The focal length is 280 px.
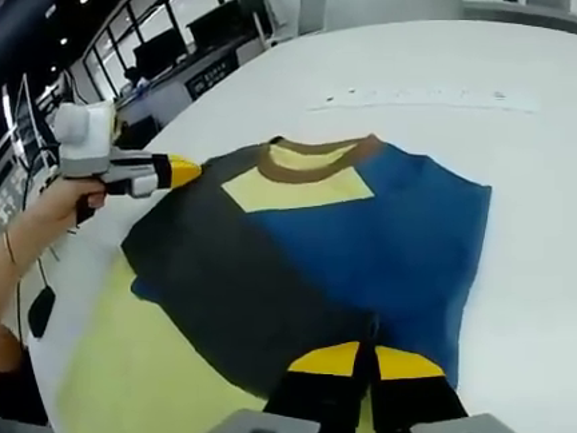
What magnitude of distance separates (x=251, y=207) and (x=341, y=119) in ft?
0.449

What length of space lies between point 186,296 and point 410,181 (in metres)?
0.168

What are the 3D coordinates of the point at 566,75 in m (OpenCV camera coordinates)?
(0.252, -0.140, 0.141)

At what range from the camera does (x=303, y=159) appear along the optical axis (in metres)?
0.232

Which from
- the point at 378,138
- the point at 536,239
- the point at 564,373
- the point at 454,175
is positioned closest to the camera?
the point at 564,373

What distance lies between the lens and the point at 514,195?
121 millimetres

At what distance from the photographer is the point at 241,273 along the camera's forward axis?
177mm

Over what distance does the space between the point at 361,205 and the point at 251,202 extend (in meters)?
0.092

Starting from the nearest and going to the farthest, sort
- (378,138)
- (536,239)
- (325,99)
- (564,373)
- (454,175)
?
1. (564,373)
2. (536,239)
3. (454,175)
4. (378,138)
5. (325,99)

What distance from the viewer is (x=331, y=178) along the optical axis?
19.6cm

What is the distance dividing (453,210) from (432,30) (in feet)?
1.323

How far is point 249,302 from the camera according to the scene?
15.8cm

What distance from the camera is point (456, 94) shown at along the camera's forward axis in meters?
0.208

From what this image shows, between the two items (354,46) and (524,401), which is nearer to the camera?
(524,401)

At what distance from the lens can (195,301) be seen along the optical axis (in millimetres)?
177

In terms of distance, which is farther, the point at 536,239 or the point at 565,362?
the point at 536,239

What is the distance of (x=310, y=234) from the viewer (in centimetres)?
17.0

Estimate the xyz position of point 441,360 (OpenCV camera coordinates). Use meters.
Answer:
(0.059, 0.060, 0.092)

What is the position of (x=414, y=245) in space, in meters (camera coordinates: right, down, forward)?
(0.062, 0.015, 0.129)

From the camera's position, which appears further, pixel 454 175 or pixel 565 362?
pixel 454 175

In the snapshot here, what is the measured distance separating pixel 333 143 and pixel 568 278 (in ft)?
0.653

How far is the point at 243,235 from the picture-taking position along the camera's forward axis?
19.8 centimetres

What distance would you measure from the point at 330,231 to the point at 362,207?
0.024 meters
